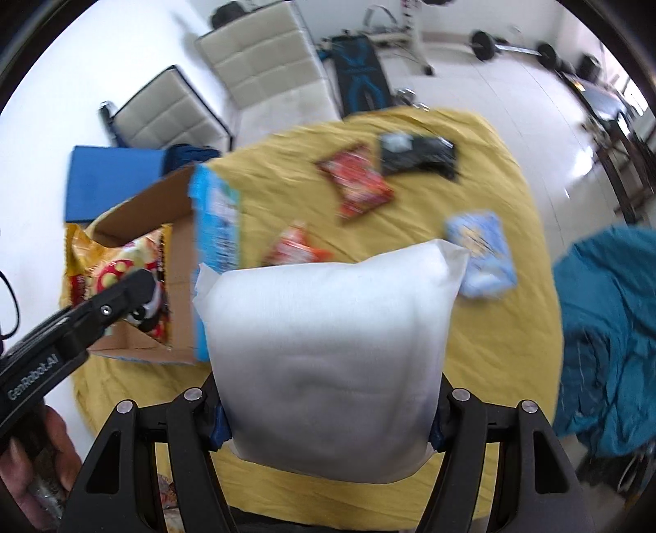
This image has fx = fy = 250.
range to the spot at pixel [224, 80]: 0.717 m
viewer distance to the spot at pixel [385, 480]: 0.075 m
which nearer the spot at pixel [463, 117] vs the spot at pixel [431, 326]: The spot at pixel [431, 326]
